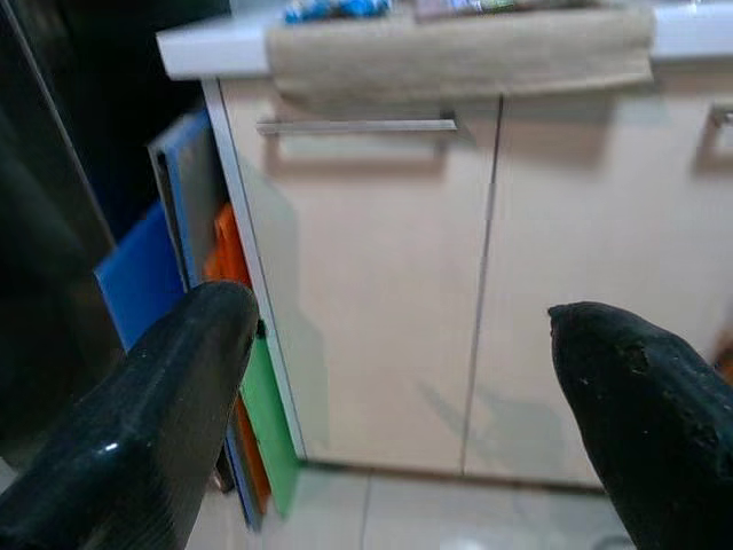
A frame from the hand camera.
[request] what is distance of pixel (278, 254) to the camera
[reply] around 56.2 cm
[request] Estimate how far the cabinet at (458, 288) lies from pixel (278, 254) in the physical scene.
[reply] around 22.0 cm
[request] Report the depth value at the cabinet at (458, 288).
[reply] around 55.7 cm
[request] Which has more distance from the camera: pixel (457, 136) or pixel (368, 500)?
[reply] pixel (368, 500)
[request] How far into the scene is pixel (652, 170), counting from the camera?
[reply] around 44.1 cm
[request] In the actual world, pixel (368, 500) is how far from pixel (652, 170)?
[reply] around 71.3 cm
